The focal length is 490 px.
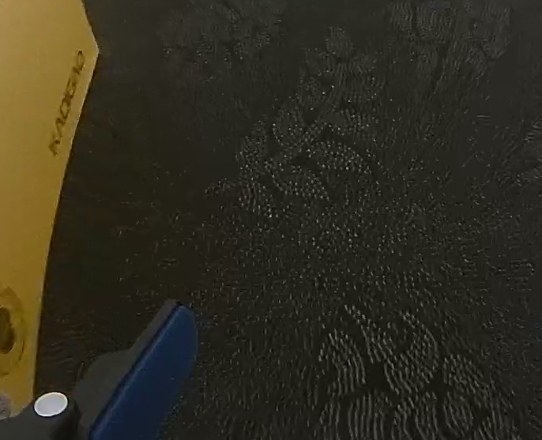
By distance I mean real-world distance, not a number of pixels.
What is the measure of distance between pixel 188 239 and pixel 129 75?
128mm

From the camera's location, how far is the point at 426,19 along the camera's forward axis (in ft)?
0.989

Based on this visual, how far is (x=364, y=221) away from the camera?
23.2 cm

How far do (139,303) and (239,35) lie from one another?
0.608 feet

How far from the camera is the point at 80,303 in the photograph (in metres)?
0.223

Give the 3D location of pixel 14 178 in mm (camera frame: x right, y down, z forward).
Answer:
(-120, -16, 202)

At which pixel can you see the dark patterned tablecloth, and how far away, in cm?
[402, 212], 23.3 cm

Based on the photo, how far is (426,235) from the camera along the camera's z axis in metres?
0.225

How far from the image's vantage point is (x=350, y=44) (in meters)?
0.293

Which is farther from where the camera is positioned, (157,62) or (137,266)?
(157,62)

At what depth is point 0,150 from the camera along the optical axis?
0.622ft

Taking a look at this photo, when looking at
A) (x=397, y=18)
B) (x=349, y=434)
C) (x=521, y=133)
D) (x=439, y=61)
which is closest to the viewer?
(x=349, y=434)

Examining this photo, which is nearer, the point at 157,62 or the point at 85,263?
the point at 85,263

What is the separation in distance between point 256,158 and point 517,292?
0.488ft

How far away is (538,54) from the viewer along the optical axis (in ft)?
0.917

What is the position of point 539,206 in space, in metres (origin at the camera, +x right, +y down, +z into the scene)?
(0.139, -0.005, 0.226)

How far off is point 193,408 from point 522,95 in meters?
0.254

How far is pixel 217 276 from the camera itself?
0.225 m
